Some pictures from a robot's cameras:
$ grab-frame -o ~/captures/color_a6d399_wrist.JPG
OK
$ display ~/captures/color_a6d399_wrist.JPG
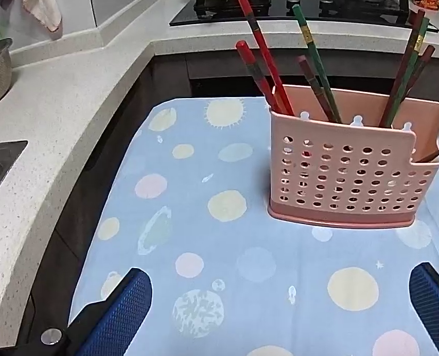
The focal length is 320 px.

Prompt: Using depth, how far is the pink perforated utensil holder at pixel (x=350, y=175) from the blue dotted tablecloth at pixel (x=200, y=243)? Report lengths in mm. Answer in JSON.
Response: {"result_mm": 179}

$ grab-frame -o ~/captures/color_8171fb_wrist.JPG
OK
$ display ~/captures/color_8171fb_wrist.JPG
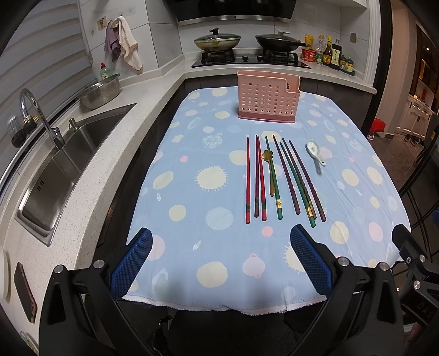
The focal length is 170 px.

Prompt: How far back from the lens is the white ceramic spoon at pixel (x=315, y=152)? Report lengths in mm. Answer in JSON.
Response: {"result_mm": 382}

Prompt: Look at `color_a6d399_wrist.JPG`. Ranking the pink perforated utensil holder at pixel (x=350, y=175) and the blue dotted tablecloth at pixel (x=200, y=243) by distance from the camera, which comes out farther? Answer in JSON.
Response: {"result": "blue dotted tablecloth"}

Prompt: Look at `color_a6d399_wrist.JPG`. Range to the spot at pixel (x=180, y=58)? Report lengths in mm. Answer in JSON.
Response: {"result_mm": 746}

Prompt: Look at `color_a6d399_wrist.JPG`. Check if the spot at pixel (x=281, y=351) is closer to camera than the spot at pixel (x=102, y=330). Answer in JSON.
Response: {"result": false}

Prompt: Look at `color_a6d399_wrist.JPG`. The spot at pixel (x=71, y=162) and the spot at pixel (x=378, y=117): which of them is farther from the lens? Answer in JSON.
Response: {"result": "spot at pixel (x=71, y=162)"}

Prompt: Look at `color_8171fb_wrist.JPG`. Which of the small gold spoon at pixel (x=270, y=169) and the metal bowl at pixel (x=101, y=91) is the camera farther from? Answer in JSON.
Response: {"result": "metal bowl"}

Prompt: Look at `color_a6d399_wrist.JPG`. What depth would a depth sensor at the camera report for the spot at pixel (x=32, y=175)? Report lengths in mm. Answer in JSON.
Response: {"result_mm": 392}

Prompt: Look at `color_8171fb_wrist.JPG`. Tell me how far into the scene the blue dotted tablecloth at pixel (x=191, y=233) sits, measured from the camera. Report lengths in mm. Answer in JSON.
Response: {"result_mm": 280}

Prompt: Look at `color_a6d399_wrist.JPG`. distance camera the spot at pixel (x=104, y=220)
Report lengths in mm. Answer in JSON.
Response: {"result_mm": 398}

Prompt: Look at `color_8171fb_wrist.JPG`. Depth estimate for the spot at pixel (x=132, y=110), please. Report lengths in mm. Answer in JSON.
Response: {"result_mm": 514}

